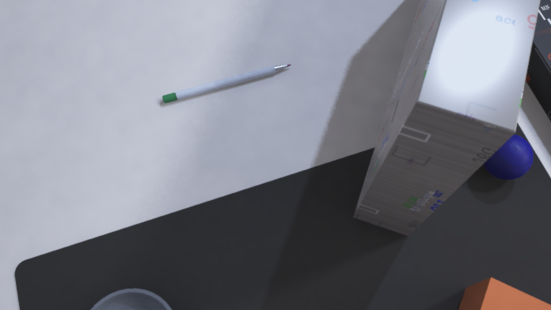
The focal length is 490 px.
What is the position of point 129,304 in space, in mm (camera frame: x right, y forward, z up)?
(-122, 410, -125)

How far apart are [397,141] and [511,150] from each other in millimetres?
189

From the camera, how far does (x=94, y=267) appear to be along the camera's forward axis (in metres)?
0.430

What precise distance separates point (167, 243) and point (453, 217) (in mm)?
262

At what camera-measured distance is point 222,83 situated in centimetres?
50.1

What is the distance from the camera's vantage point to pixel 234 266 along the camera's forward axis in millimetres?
432

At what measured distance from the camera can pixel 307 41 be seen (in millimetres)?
532

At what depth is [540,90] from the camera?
0.497m

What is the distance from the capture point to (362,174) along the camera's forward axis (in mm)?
469

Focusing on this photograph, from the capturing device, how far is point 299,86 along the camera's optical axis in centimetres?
50.9

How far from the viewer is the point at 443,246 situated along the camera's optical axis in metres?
0.442

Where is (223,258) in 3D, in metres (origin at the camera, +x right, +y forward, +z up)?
(-0.046, 0.435, -0.092)

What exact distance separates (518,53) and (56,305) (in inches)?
15.62

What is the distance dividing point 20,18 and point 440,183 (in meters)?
0.471
